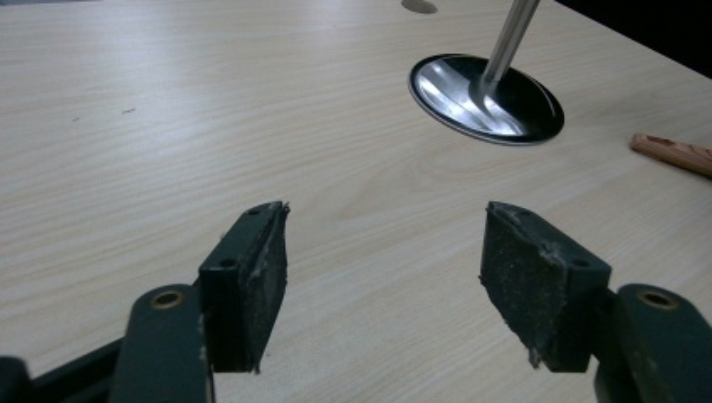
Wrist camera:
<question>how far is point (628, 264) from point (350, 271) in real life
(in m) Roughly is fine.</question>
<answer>~0.19 m</answer>
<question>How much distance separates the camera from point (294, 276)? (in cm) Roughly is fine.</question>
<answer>~20 cm</answer>
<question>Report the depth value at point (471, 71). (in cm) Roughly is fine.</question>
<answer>~35 cm</answer>
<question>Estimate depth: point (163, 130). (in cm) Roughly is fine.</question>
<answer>~26 cm</answer>
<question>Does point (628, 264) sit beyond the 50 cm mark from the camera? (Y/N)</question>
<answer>N</answer>
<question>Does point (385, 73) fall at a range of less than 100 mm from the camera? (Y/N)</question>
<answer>N</answer>
